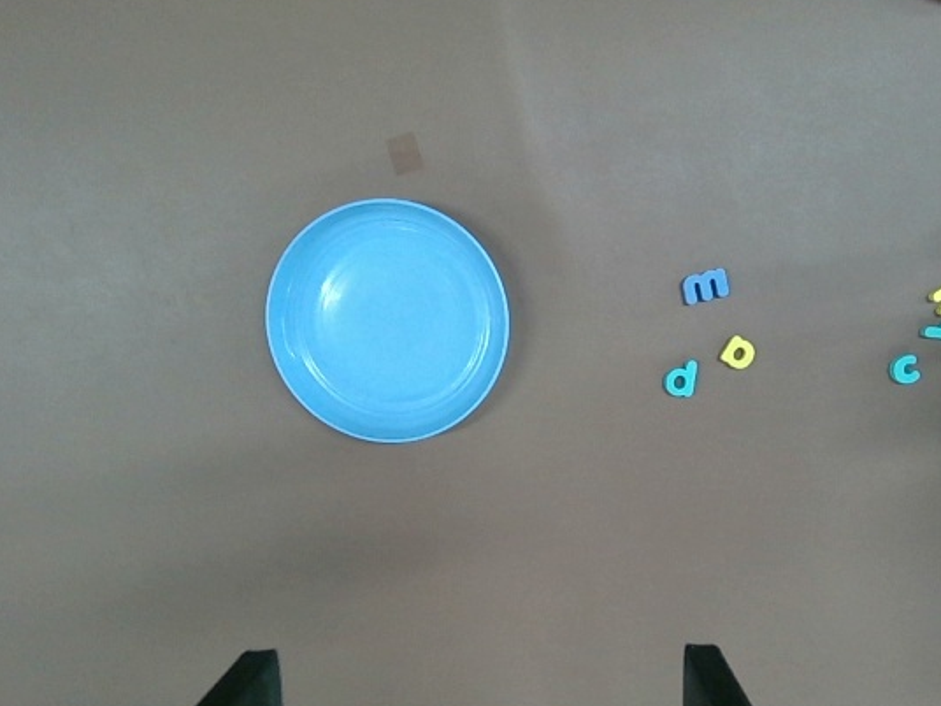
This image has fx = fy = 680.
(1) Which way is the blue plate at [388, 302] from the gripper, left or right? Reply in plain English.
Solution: It's left for the blue plate at [388, 302].
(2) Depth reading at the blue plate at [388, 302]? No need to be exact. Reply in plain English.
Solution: 566mm or so.
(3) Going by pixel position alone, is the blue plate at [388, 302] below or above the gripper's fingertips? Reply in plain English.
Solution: In the photo, the blue plate at [388, 302] is above the gripper's fingertips.
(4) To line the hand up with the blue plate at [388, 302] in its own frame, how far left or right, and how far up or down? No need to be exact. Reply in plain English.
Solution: You'd move 107mm left and 110mm up.
